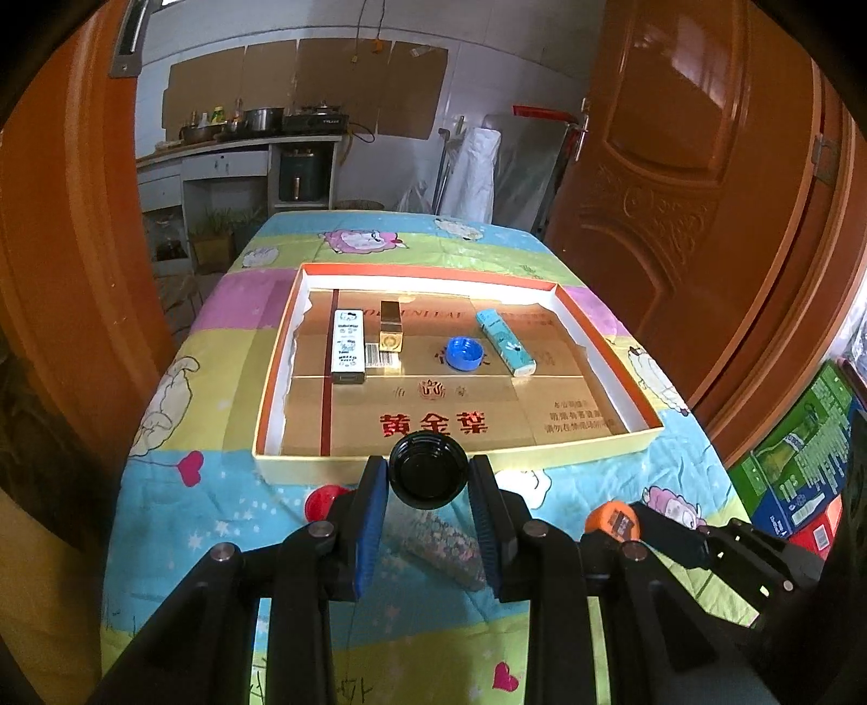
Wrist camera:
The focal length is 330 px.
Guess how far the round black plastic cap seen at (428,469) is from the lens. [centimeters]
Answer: around 12.1 centimeters
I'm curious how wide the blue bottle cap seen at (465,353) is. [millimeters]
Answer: around 34 millimeters
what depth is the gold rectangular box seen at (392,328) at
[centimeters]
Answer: around 26.1 centimeters
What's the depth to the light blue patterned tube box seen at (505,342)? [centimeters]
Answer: around 29.1 centimeters
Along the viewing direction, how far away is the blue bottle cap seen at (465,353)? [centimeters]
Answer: around 27.3 centimeters
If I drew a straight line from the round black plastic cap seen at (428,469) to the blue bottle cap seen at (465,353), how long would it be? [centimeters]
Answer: around 16.4 centimeters
